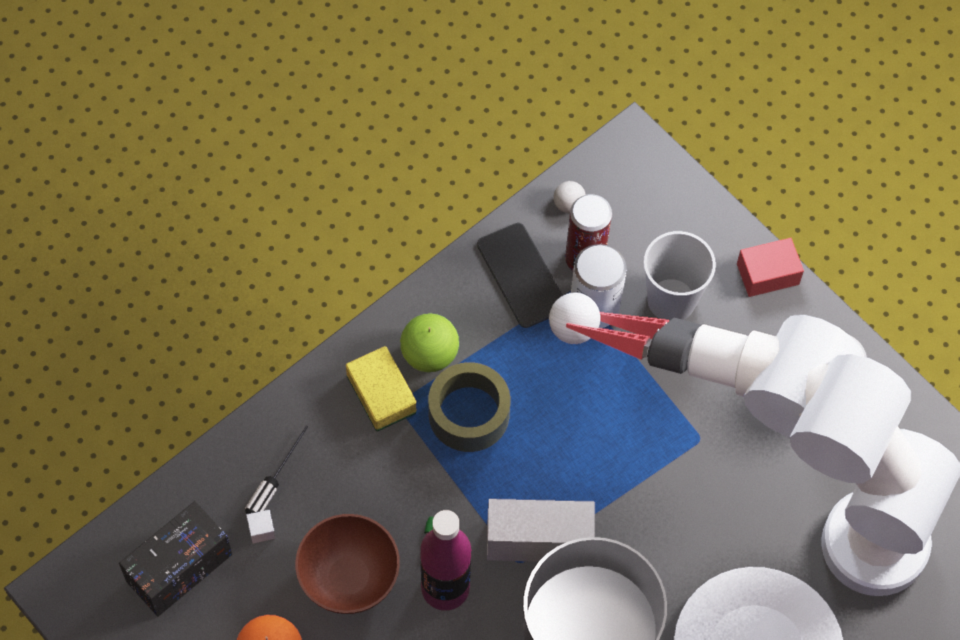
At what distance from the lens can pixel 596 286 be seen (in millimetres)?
2763

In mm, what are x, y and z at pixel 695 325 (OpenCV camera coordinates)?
(256, 7, 2619)

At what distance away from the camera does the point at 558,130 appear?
12.988 ft

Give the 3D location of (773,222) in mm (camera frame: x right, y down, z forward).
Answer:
(518, -172, 3886)

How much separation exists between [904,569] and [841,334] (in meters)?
0.35

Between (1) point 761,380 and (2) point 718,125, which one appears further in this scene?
(2) point 718,125

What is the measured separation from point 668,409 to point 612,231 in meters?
0.27

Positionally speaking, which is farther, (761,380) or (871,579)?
(871,579)

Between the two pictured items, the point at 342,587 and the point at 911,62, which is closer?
the point at 342,587

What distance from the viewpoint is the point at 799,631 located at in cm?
269.7

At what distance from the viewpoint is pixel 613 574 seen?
2.72 m

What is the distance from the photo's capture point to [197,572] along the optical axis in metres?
2.68

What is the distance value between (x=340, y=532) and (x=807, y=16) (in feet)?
5.78

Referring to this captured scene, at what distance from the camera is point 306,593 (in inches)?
104.68

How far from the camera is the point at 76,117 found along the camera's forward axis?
12.971 ft

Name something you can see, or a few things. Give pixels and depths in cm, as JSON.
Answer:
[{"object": "cup", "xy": [677, 274], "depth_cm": 289.0}, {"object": "block", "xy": [260, 526], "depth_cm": 271.7}]

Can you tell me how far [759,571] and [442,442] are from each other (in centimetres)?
43.0

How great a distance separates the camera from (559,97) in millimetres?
3989
